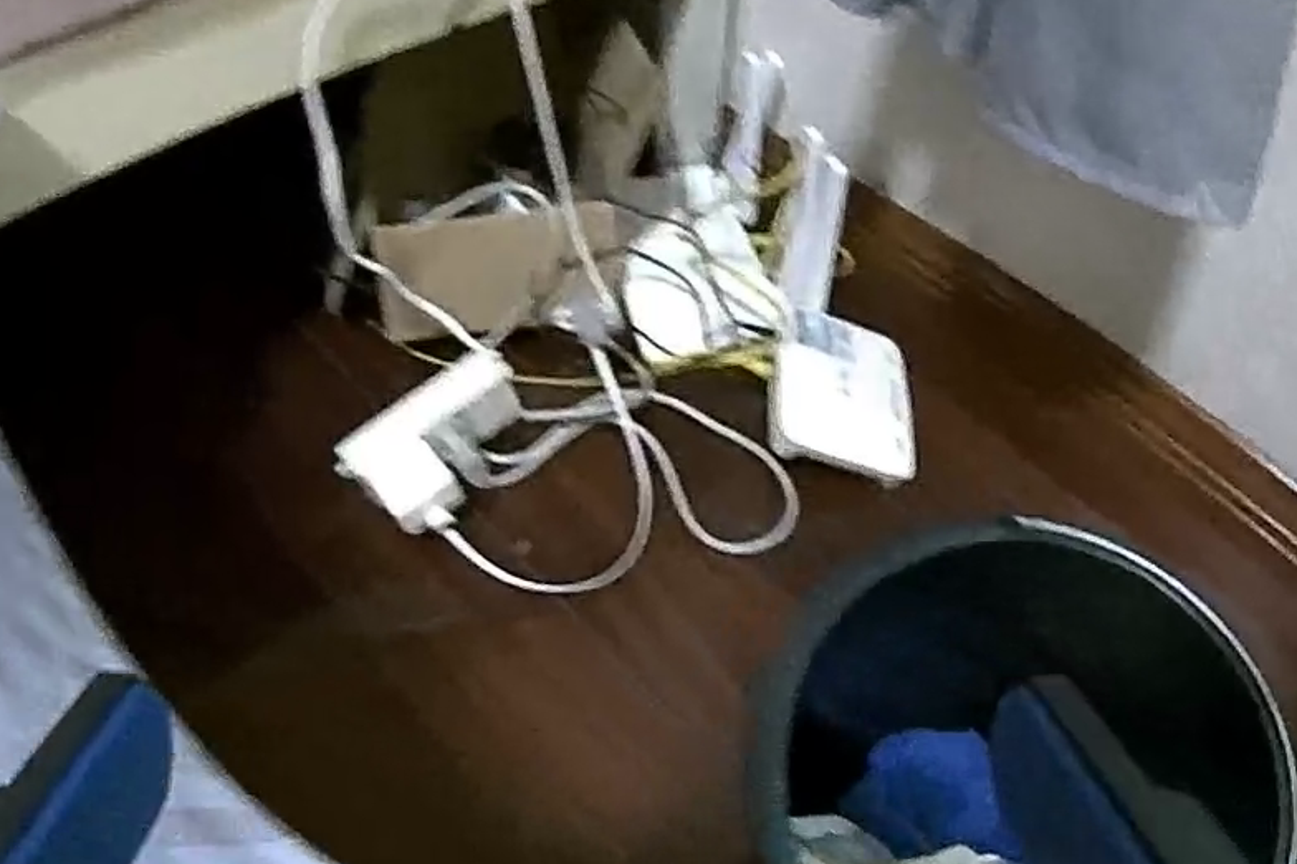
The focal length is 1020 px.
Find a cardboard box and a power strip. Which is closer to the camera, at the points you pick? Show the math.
Cardboard box: pixel (485, 265), depth ≈ 78.8 cm
Power strip: pixel (427, 439), depth ≈ 70.5 cm
Depths: 70.5 < 78.8
Closer: power strip
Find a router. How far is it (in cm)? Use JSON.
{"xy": [841, 398], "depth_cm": 74.5}
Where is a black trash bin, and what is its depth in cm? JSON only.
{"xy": [1031, 550], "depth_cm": 41.0}
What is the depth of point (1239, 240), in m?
0.602
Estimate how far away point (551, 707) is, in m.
0.613
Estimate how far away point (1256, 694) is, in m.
0.348
